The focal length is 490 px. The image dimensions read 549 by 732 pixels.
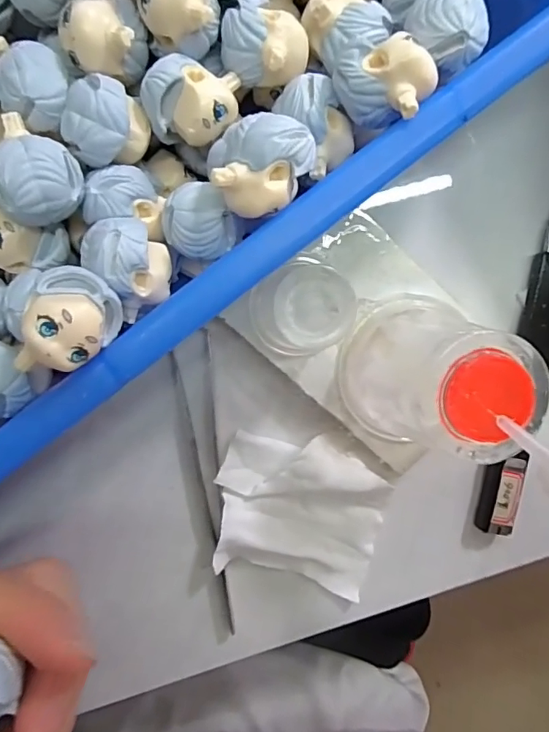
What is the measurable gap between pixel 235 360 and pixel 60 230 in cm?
8.1

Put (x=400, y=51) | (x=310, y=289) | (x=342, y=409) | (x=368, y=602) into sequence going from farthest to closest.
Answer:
(x=368, y=602) > (x=342, y=409) > (x=310, y=289) > (x=400, y=51)

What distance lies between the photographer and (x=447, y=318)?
7.87 inches

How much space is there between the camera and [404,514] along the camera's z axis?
0.219 meters

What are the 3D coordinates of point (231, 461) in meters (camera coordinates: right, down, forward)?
(-0.018, 0.040, 0.202)

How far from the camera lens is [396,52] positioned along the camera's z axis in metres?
0.129

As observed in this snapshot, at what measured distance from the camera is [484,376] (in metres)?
0.142

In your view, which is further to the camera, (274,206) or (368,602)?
(368,602)

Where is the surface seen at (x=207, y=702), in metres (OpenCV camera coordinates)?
(-0.047, 0.236, 0.341)

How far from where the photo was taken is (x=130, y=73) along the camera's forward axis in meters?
0.146

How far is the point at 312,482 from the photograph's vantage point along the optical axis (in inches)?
7.94

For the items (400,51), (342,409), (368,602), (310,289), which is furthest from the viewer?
(368,602)

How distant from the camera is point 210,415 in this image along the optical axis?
0.672 ft

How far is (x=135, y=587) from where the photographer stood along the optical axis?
0.695 feet

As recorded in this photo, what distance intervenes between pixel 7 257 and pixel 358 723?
1.314 feet

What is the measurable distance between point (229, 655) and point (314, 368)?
0.447 ft

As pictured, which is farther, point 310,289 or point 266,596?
point 266,596

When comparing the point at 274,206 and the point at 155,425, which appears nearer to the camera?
the point at 274,206

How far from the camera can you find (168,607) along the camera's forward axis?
0.695 ft

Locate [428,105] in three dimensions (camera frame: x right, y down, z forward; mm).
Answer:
(43, -73, 136)

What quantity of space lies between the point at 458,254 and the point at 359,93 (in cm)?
9.4

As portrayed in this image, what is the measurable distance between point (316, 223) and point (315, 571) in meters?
0.153

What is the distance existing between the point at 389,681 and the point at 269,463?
0.307 m
